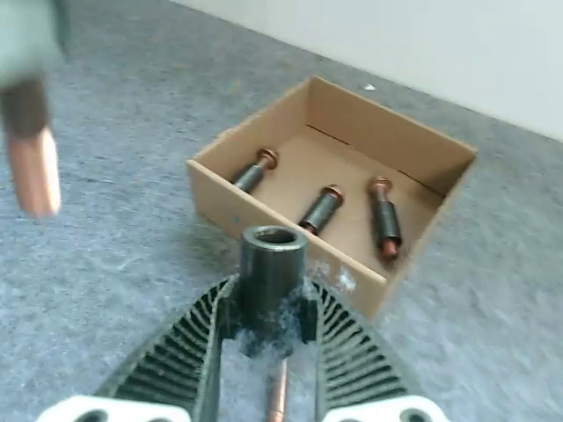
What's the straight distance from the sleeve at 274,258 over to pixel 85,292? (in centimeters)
Straight line: 19.8 centimeters.

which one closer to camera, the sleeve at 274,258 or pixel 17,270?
The sleeve at 274,258 is closer to the camera.

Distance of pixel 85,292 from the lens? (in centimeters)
The depth is 25.3 centimeters.

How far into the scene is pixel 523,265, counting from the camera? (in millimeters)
296 millimeters, roughly.

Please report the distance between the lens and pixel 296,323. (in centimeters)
The camera is 11.4 centimeters from pixel 296,323.

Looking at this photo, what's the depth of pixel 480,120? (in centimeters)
It's 42.1 centimeters away.

